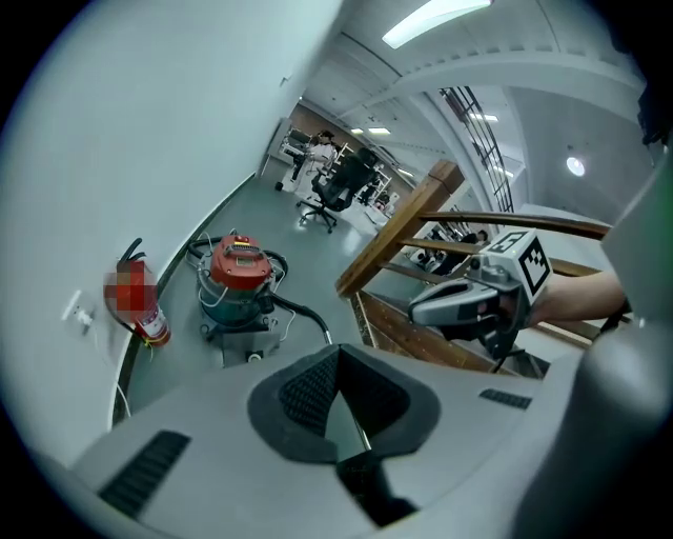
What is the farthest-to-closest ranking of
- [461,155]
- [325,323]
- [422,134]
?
[422,134]
[461,155]
[325,323]

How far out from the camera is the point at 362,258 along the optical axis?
1.221 metres

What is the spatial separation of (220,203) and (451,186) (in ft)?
5.716

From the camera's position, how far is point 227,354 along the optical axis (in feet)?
1.920

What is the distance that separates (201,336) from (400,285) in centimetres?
261.2

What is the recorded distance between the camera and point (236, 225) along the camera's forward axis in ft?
4.064

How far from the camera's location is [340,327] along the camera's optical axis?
1122mm

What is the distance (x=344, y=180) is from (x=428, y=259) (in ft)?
10.031

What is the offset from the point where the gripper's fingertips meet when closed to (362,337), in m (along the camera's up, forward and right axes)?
(-0.473, 1.046, 0.196)

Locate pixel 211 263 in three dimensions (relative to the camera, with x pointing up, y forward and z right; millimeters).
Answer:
(19, 478, -437)

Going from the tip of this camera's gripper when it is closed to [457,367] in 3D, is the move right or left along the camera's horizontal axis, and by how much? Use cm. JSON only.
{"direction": "right", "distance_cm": 57.8}

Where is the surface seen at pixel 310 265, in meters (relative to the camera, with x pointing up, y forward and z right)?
(0.030, 1.447, -0.230)

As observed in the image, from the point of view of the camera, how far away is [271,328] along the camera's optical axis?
83.3cm

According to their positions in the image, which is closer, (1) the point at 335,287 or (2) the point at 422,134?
(1) the point at 335,287

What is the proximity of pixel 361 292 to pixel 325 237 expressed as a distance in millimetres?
981

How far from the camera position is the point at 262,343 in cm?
69.8

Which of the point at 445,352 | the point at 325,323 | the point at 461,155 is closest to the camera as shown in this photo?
the point at 445,352

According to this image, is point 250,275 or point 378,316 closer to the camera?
point 250,275

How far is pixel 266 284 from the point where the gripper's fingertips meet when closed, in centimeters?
51.0

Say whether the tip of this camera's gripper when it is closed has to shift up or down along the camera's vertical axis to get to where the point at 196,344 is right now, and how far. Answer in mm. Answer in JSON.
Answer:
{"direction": "down", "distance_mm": 294}

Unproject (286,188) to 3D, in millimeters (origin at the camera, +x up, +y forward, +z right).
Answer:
(1391, 2522, -853)

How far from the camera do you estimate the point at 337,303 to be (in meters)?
1.287

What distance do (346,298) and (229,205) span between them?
1.472 metres

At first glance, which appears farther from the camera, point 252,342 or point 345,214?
point 345,214

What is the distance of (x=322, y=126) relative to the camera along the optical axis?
4008 mm

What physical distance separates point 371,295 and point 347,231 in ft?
5.397

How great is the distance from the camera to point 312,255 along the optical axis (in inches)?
62.42
